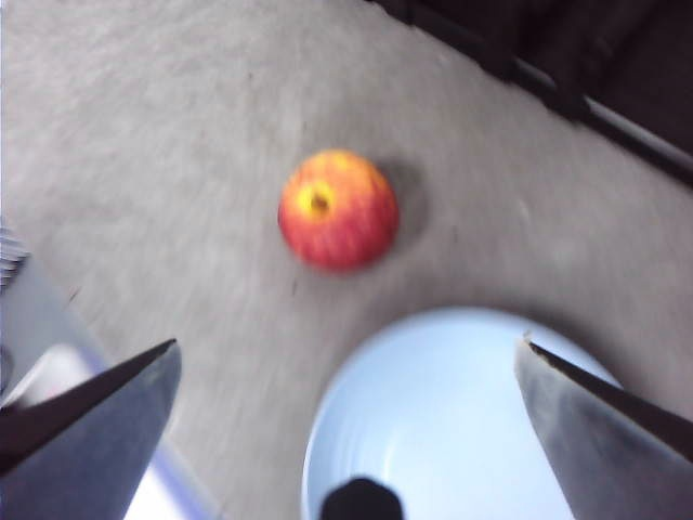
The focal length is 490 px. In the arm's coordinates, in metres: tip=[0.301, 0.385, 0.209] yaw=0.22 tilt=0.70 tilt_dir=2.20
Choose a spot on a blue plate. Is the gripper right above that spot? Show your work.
Blue plate: pixel (455, 413)
Going straight down, the gripper lands at: (449, 374)
Gap right in the picture ≈ 0.002 m
Gap up in the picture ≈ -0.024 m
Picture right, in the arm's axes = (cos(yaw), sin(yaw)) = (cos(0.22), sin(0.22)) = (0.976, 0.218)
Picture up, in the arm's axes = (-sin(yaw), cos(yaw)) = (-0.218, 0.976)
Move = gap right × picture right + gap up × picture up = 0.002 × (0.976, 0.218) + (-0.024) × (-0.218, 0.976) = (0.007, -0.023) m
Goal = tip + move = (0.301, 0.385) + (0.007, -0.023) = (0.308, 0.362) m
Distance to move = √(0.007² + (-0.023)²) = 0.024 m
Lined up (within 0.02 m)? 0.024 ≥ 0.02, so no
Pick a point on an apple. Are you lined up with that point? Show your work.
Apple: pixel (338, 210)
Going straight down, the gripper lands at: (449, 374)
Gap right in the picture ≈ -0.051 m
Gap up in the picture ≈ 0.091 m
Picture right, in the arm's axes = (cos(yaw), sin(yaw)) = (cos(0.22), sin(0.22)) = (0.976, 0.218)
Picture up, in the arm's axes = (-sin(yaw), cos(yaw)) = (-0.218, 0.976)
Move = gap right × picture right + gap up × picture up = -0.051 × (0.976, 0.218) + 0.091 × (-0.218, 0.976) = (-0.070, 0.078) m
Goal = tip + move = (0.301, 0.385) + (-0.070, 0.078) = (0.231, 0.463) m
Distance to move = √((-0.070)² + 0.078²) = 0.105 m
Lined up (within 0.02 m)? 0.105 ≥ 0.02, so no
